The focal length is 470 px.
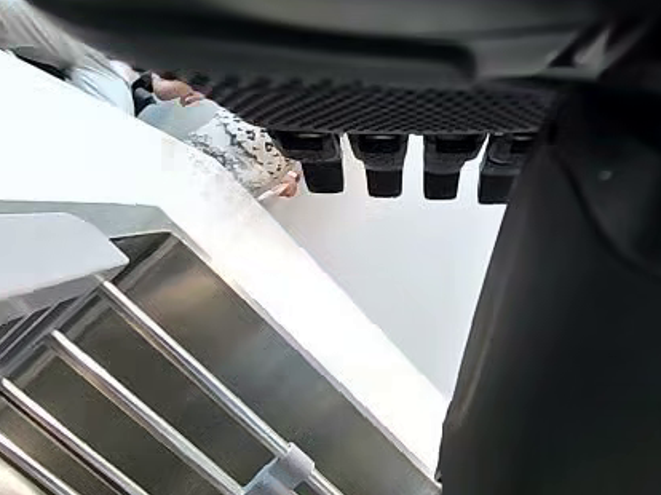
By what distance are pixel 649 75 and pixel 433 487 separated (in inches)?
15.76

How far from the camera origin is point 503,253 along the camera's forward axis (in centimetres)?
5.8

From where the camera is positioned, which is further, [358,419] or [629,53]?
[358,419]

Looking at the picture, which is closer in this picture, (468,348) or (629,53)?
(629,53)

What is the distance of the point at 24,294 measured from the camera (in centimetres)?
16.9

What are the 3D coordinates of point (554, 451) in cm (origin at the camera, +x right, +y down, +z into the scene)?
(2.5, 2.3, 5.0)

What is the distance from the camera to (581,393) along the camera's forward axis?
4.7 cm

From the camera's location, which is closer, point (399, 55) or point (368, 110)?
point (399, 55)

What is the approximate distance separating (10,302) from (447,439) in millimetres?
148

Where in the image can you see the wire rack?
(280, 476)

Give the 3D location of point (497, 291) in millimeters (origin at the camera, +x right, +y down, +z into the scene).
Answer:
(21, 6, 58)

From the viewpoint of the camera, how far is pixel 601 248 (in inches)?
1.73

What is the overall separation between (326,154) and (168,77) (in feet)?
0.201

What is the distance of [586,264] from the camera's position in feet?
0.148

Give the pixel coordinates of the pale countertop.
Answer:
(24,138)

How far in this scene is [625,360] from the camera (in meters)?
0.044

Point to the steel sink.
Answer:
[312, 360]

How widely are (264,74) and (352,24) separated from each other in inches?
0.55

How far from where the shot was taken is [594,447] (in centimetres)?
4.7

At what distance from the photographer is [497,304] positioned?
57 mm
